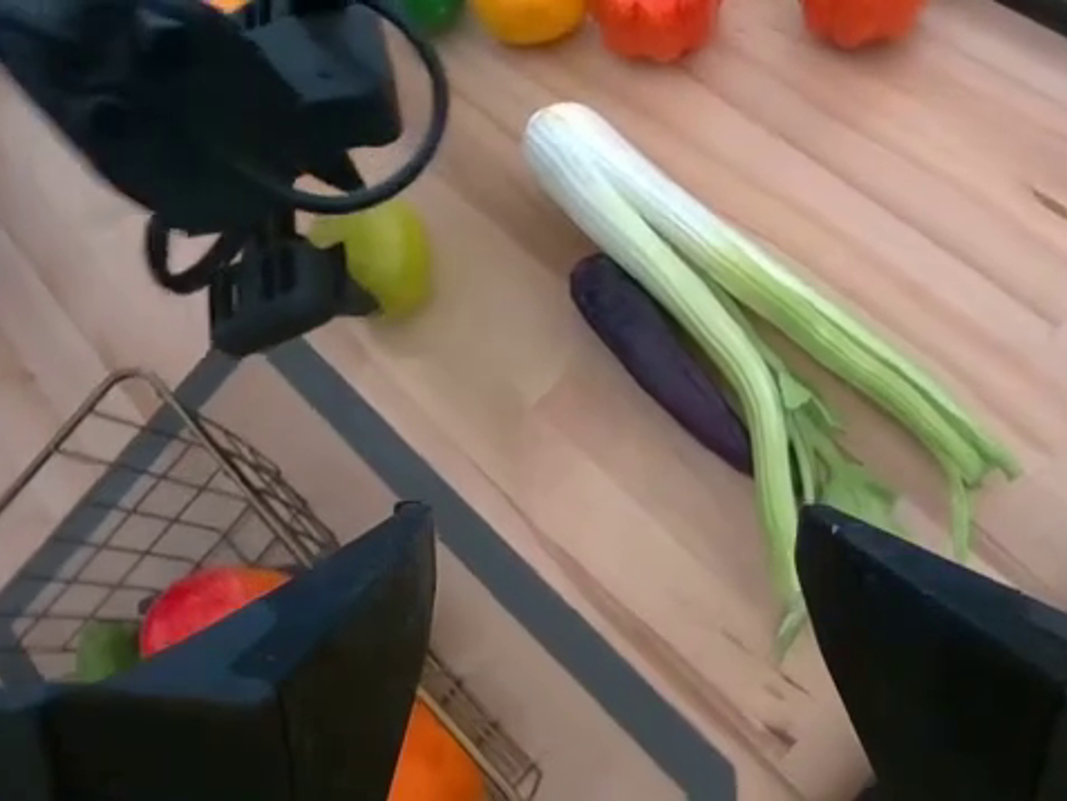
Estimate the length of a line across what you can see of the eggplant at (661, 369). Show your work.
Physical size ≈ 3.4 cm
Endpoints: (642, 386), (692, 343)
Size in pixels = sqrt((692 - 642)^2 + (386 - 343)^2) = 66 px
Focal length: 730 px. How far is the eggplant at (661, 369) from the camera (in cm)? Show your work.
Distance from the camera = focal length * physical size / size in pixels = 730 * 3.4 / 66 = 37.6 cm
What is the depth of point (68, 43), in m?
0.18
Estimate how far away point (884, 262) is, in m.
0.39
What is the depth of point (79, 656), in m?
0.41
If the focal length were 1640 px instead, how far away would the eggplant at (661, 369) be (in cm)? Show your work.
Distance from the camera = focal length * physical size / size in pixels = 1640 * 3.4 / 66 = 84.5 cm
